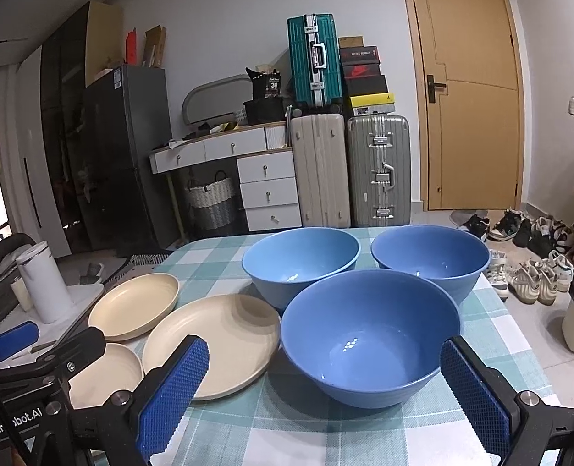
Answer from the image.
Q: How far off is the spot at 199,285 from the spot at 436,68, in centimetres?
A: approx. 202.6 centimetres
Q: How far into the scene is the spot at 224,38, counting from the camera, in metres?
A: approx. 1.713 metres
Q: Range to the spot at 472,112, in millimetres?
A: approx. 1604 millimetres
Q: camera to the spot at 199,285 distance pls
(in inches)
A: approx. 20.2 inches
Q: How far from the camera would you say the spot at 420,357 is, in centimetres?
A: approx. 24.8 centimetres
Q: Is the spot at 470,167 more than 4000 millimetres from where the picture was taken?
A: no
